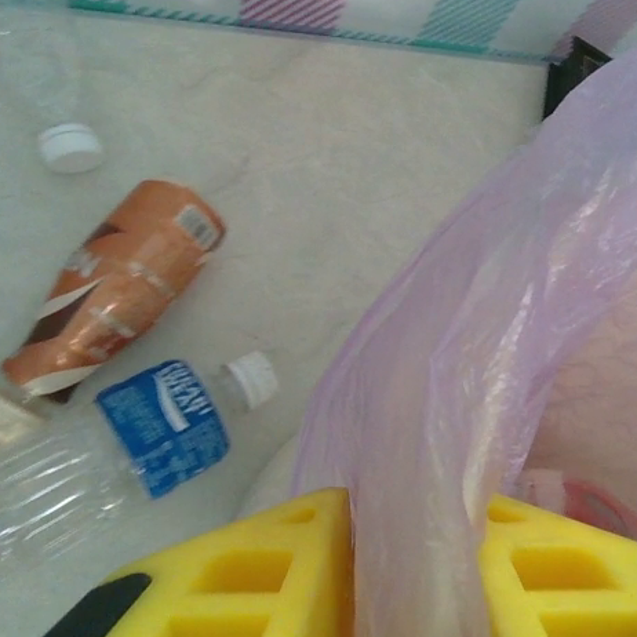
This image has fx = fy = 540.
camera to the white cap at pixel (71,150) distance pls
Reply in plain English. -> The white cap at pixel (71,150) sits about 32.9 cm away.
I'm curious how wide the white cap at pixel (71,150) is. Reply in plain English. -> It measures about 3.5 cm.
